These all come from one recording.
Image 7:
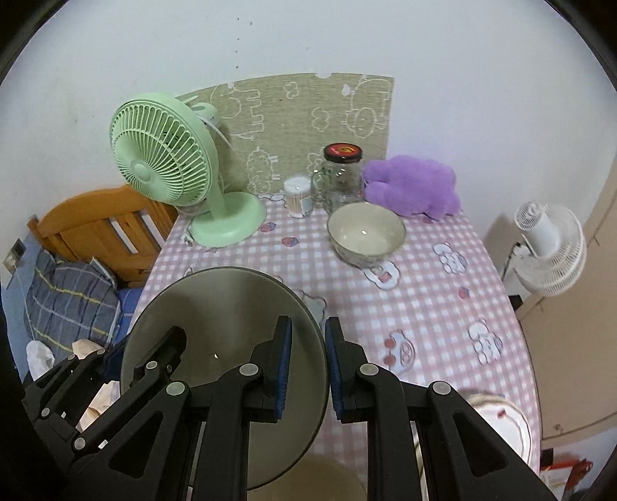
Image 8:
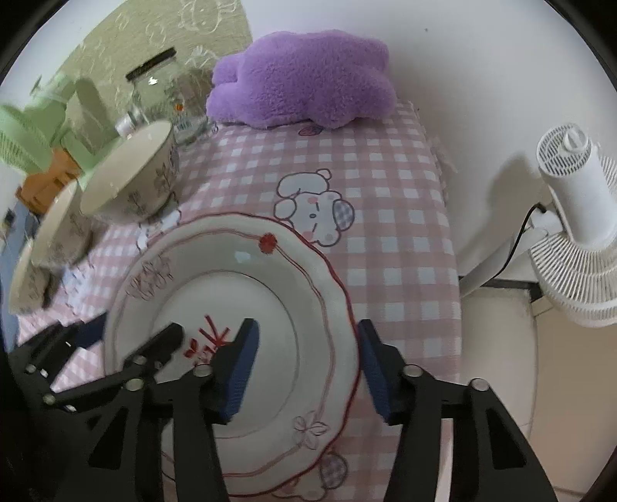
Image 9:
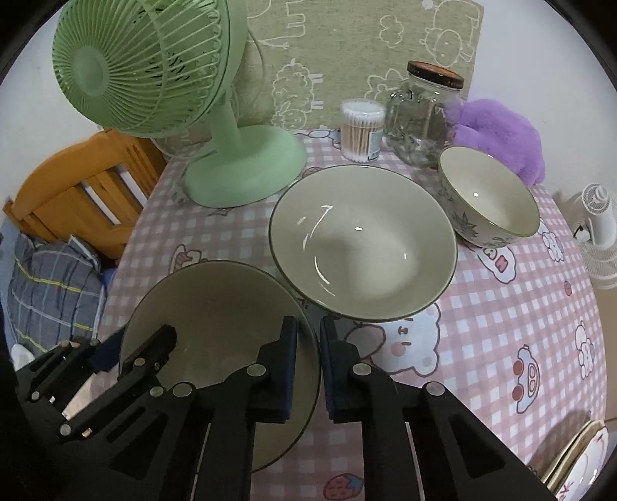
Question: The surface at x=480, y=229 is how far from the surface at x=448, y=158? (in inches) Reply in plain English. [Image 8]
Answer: The distance of the surface at x=448, y=158 from the surface at x=480, y=229 is about 10.4in.

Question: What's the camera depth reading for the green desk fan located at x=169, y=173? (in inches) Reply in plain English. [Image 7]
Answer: The distance between the camera and the green desk fan located at x=169, y=173 comes out to 10.7in.

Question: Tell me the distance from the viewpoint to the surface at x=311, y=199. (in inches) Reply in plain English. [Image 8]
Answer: The depth at the surface at x=311, y=199 is 7.4in.

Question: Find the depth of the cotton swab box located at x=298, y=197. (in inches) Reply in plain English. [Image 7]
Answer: The cotton swab box located at x=298, y=197 appears at a camera distance of 17.6in.

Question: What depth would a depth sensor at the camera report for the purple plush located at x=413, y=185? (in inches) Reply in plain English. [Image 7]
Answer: The depth at the purple plush located at x=413, y=185 is 17.0in.

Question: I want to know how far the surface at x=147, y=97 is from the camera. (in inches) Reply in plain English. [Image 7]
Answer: Seen from the camera, the surface at x=147, y=97 lies at a depth of 7.6in.

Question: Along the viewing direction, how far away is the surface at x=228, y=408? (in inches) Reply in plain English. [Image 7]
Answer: The depth at the surface at x=228, y=408 is 2.3in.

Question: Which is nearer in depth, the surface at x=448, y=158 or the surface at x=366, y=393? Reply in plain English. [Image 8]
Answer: The surface at x=448, y=158 and the surface at x=366, y=393 differ in depth, and the closer of them is the surface at x=366, y=393.

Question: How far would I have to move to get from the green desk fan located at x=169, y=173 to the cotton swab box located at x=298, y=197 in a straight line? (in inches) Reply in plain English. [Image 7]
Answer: The green desk fan located at x=169, y=173 and the cotton swab box located at x=298, y=197 sit about 9.7in from each other.

